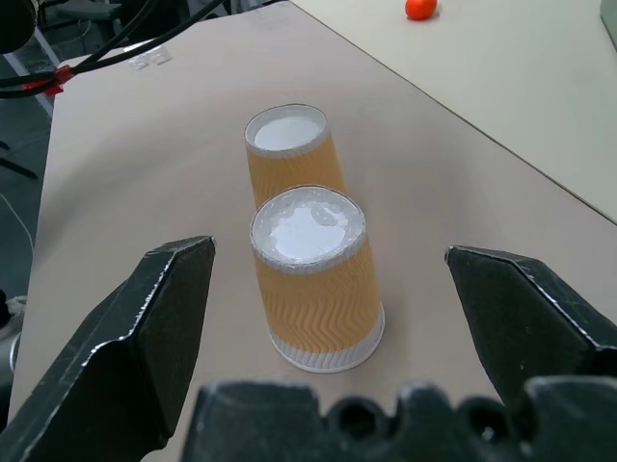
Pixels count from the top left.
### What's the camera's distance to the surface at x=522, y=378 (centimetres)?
The camera sees the surface at x=522, y=378 at a depth of 7.2 cm.

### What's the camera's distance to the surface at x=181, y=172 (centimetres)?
The camera sees the surface at x=181, y=172 at a depth of 36.0 cm.

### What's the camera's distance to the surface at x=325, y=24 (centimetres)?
The camera sees the surface at x=325, y=24 at a depth of 58.3 cm.

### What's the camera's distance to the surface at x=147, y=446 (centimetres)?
The camera sees the surface at x=147, y=446 at a depth of 6.7 cm.

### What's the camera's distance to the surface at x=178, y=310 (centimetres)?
The camera sees the surface at x=178, y=310 at a depth of 7.2 cm.

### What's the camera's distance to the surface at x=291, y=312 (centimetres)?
The camera sees the surface at x=291, y=312 at a depth of 17.2 cm.

